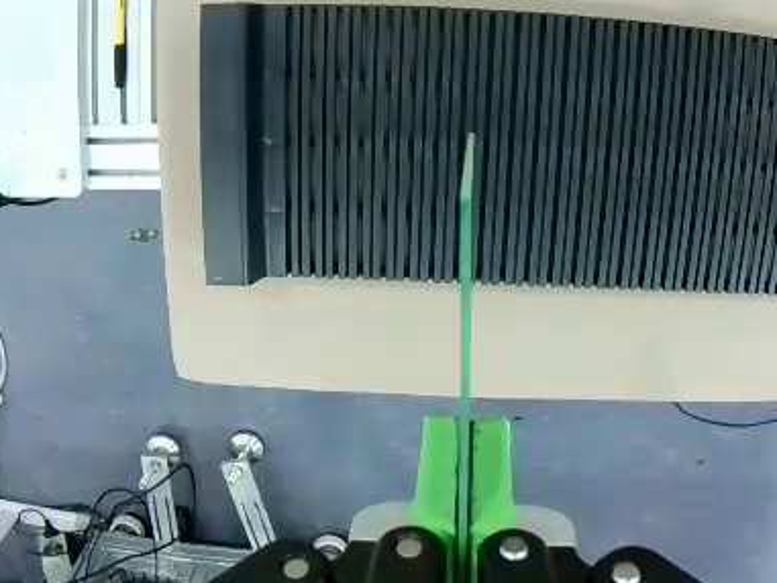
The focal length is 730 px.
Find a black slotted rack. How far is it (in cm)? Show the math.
Location: (655, 164)
Opposite edges: (555, 285), (564, 14)
Size in pixels = √((564 - 555)² + (285 - 14)²) = 271 px
Real size ≈ 17.8 cm
Depth = focal length × real size / size in pixels = 730 × 17.8 / 271 = 47.9 cm
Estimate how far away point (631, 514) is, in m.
1.61
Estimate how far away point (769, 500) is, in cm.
161.5
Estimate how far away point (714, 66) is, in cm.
44.2
